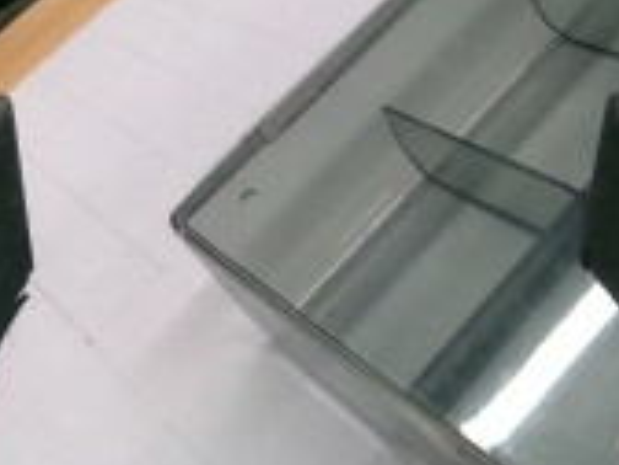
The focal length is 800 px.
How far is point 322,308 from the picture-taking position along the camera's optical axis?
209 millimetres

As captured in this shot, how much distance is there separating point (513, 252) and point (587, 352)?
0.031m

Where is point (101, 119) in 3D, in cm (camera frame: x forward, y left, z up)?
(30.2, 8.0, 4.3)

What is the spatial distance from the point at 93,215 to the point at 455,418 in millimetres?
148

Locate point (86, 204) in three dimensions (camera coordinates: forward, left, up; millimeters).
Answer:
(273, 77, 10)

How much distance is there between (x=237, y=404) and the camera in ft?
0.660

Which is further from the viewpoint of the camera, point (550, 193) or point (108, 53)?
point (108, 53)

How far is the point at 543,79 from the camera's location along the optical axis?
22.5 cm

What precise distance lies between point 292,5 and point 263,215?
5.17 inches

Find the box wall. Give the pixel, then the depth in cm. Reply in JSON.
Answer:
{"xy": [370, 238], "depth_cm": 21.5}

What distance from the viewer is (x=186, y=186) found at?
259 mm

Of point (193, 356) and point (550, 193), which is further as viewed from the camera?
point (193, 356)

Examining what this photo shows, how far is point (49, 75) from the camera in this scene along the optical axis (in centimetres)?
33.6

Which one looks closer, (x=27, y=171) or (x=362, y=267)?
(x=362, y=267)

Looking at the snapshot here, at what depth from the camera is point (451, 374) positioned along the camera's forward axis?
0.550ft

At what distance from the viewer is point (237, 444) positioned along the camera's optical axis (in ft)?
0.639

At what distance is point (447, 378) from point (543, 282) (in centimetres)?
3.1

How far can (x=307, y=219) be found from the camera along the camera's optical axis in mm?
206
